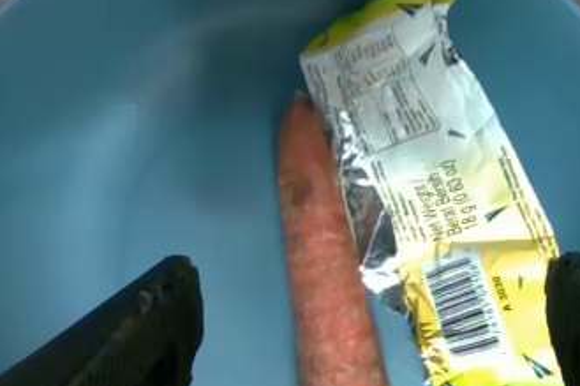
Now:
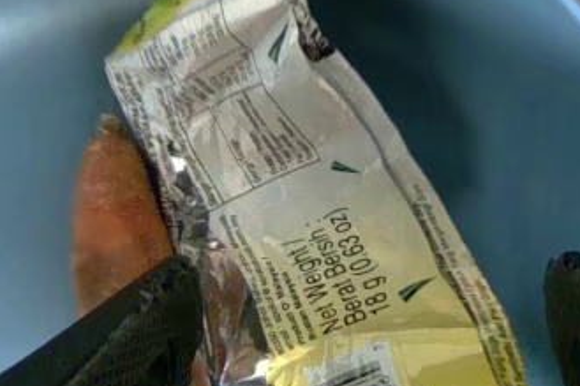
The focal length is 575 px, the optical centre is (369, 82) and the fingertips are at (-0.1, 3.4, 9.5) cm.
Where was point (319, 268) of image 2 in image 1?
[432, 199]
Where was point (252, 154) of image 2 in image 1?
[396, 122]
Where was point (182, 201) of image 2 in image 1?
[346, 150]
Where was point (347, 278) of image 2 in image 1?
[450, 205]
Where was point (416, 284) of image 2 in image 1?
[496, 210]
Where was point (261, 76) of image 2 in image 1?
[412, 73]
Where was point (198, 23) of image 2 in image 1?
[376, 38]
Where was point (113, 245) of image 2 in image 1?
[305, 173]
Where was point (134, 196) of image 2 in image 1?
[317, 143]
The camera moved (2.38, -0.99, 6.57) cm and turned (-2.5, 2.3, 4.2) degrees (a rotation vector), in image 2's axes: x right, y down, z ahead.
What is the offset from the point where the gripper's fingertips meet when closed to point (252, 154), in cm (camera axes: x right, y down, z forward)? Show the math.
Match in image 1: (396, 122)
Lens distortion: small
With the camera's turn undone = (396, 122) rotated by (2.5, -2.3, -4.2) degrees = (375, 96)
Disparity in x = 375 - 252 = 123 px
Pixels from centre = 375 - 369 = 6 px
Depth = (focal length × move right - pixels from centre × move ahead) / disparity = (575 × 2.38 - 6 × 6.57) / 123 = (1368.5 - 39.42) / 123 = 1329.08 / 123 = 10.8 cm
Right of the camera = (x - centre x) × depth / focal length = (252 - 369) × 10.8 / 575 = -2.2 cm
Down from the camera = (y - centre y) × depth / focal length = (154 - 82) × 10.8 / 575 = 1.4 cm
Offset = (right, down, depth) - fingertips = (-2.2, 1.4, 10.8) - (-0.1, 3.4, 9.5) = (-2.1, -2.0, 1.3) cm
Between the fingers? no
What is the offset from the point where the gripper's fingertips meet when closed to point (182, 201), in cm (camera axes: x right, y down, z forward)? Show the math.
Match in image 1: (346, 150)
Lens distortion: small
With the camera's turn undone = (346, 150) rotated by (2.5, -2.3, -4.2) degrees = (327, 127)
Disparity in x = 327 - 182 = 145 px
Pixels from centre = 327 - 369 = -42 px
Depth = (focal length × move right - pixels from centre × move ahead) / disparity = (575 × 2.38 - (-42) × 6.57) / 145 = (1368.5 - (-275.94)) / 145 = 1644.44 / 145 = 11.3 cm
Right of the camera = (x - centre x) × depth / focal length = (182 - 369) × 11.3 / 575 = -3.7 cm
Down from the camera = (y - centre y) × depth / focal length = (201 - 82) × 11.3 / 575 = 2.3 cm
Offset = (right, down, depth) - fingertips = (-3.7, 2.3, 11.3) - (-0.1, 3.4, 9.5) = (-3.6, -1.1, 1.8) cm
Between the fingers? no
